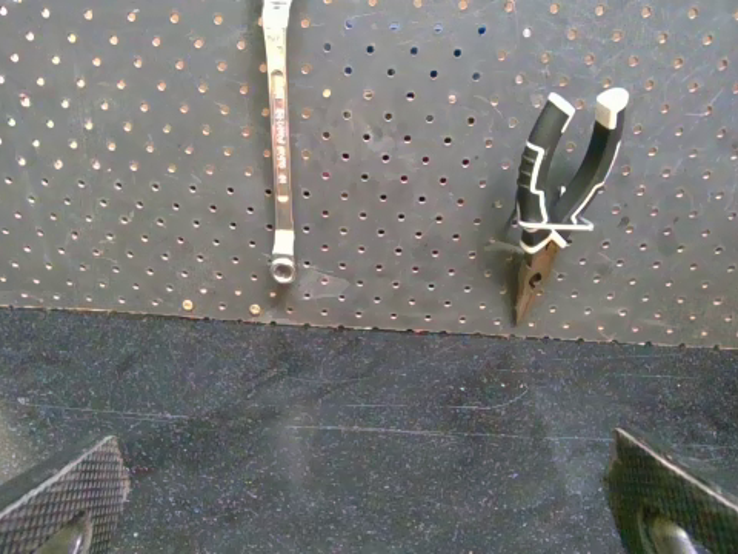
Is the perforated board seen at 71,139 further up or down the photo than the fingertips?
In the photo, the perforated board seen at 71,139 appears further up.

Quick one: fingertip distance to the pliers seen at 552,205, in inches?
I estimate 10.7 inches.

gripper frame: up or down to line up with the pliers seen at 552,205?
Move the gripper down.

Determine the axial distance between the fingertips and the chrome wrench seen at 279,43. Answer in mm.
230 millimeters in the pointing direction.

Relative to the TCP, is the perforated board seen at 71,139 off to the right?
no

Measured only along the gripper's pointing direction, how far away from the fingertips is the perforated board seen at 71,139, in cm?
Approx. 25.1 centimeters.

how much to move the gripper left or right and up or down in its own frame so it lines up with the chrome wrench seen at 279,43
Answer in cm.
Go 5.6 centimeters left and 6.7 centimeters up.

